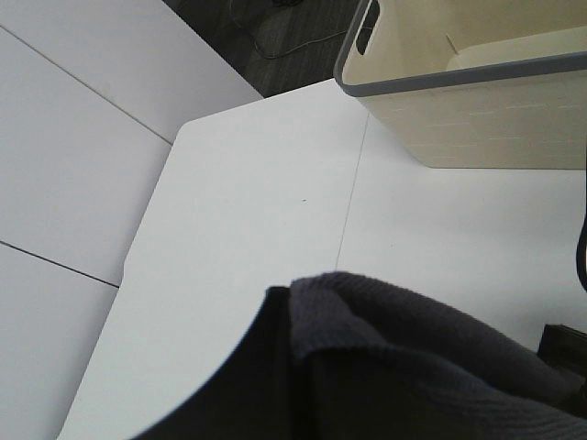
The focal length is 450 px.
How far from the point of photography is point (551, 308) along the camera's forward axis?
0.475 metres

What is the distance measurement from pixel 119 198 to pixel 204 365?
19.43 inches

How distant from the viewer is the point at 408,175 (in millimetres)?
662

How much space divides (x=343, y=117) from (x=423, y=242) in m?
0.300

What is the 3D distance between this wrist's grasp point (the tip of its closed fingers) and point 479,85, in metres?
0.387

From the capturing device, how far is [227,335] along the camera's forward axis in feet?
2.426

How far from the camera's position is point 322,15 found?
220.6 centimetres

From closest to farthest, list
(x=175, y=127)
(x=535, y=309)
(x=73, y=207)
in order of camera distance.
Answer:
(x=535, y=309) < (x=73, y=207) < (x=175, y=127)

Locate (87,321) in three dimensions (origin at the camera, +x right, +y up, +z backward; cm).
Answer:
(-43.3, -25.7, -96.9)

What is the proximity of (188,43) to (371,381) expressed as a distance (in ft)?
4.419

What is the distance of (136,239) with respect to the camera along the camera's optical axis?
41.51 inches

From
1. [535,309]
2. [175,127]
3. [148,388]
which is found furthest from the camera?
[175,127]

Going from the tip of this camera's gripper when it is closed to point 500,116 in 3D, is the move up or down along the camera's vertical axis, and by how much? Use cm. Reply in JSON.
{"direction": "up", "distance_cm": 11.8}

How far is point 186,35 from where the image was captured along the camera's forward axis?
4.244ft

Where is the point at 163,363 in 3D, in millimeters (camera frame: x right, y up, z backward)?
(-225, -288, -802)

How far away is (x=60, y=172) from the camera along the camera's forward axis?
96.1 cm

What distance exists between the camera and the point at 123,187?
1073mm

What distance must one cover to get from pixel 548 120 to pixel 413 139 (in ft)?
0.531

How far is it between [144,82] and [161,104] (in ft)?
0.224

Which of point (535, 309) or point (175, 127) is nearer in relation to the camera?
point (535, 309)

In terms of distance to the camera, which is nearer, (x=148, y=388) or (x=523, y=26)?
(x=523, y=26)

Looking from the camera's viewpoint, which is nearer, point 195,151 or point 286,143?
point 286,143

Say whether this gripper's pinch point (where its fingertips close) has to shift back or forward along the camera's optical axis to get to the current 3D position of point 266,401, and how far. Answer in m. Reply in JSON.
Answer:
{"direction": "back", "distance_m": 0.053}

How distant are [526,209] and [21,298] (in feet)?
2.890

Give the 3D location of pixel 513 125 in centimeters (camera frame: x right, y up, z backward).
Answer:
(23.2, 7.9, -47.8)

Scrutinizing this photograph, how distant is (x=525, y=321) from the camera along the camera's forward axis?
484 mm

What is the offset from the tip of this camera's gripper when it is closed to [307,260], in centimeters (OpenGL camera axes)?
(2.5, -6.3, -58.5)
